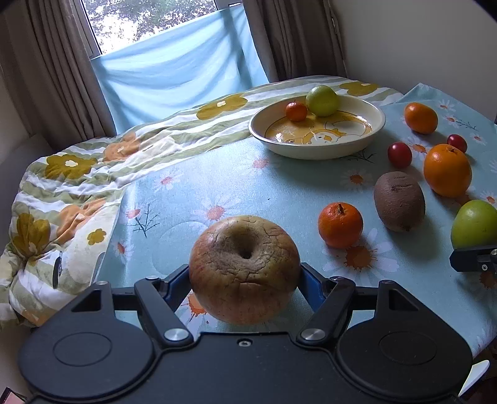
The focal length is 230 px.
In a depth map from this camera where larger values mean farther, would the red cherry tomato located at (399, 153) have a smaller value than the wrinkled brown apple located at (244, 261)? no
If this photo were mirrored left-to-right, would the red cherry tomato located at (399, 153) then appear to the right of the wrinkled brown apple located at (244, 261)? no
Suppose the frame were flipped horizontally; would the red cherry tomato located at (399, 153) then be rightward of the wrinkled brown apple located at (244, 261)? no
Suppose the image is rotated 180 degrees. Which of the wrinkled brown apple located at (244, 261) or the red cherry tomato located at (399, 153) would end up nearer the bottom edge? the red cherry tomato
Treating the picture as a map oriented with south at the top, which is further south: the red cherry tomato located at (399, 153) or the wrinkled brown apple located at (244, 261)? the red cherry tomato
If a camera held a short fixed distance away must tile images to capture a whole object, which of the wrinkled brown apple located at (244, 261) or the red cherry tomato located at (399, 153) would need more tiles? the wrinkled brown apple
